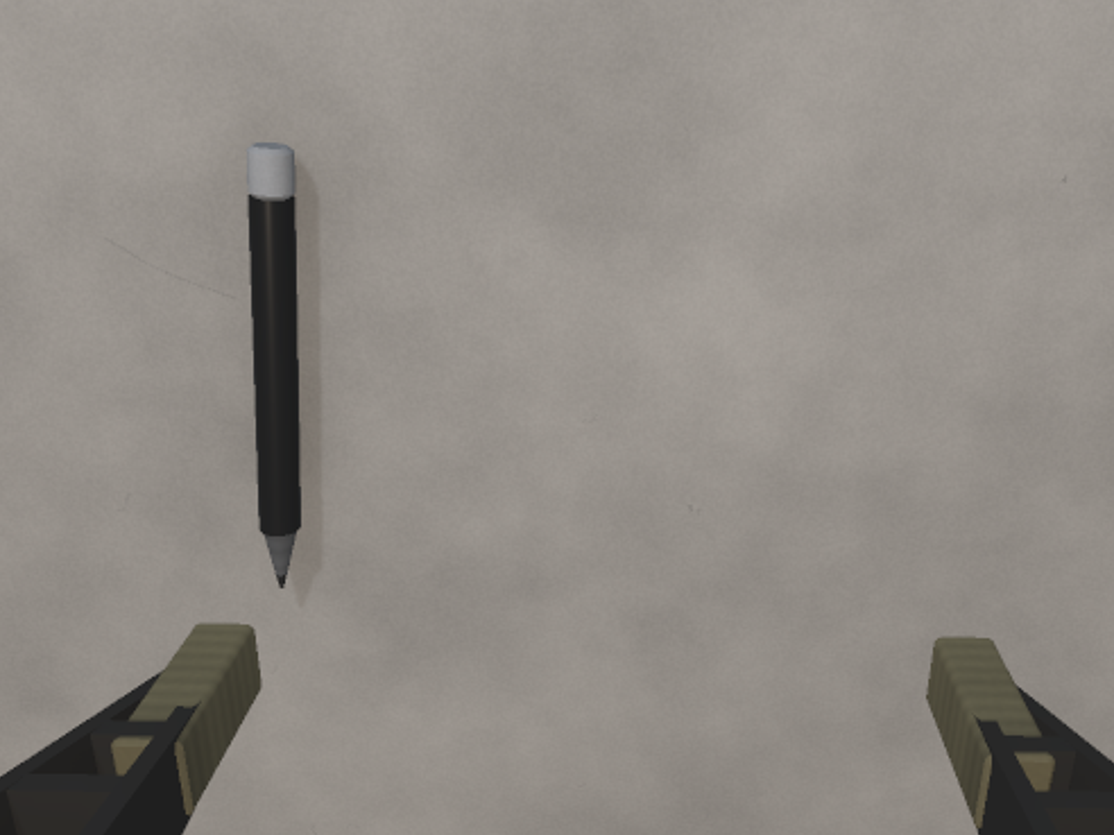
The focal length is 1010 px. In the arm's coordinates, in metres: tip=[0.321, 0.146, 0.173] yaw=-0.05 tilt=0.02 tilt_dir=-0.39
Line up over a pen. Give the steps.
Pen: pixel (275, 345)
Spot straight below the gripper: (611, 389)
Error right in the image: about -0.066 m
Error up in the image: about 0.012 m
Image right, in the arm's axes = (cos(yaw), sin(yaw)) = (cos(-0.05), sin(-0.05)) = (0.999, -0.050)
Image up, in the arm's axes = (-sin(yaw), cos(yaw)) = (0.050, 0.999)
Move = error right * image right + error up * image up = -0.066 * (0.999, -0.050) + 0.012 * (0.050, 0.999) = (-0.065, 0.015) m
Goal = tip + move = (0.321, 0.146) + (-0.065, 0.015) = (0.256, 0.161) m
Distance to move = sqrt((-0.065)^2 + 0.015^2) = 0.067 m
Lined up to begin with (within 0.02 m)? 0.067 >= 0.02, so no
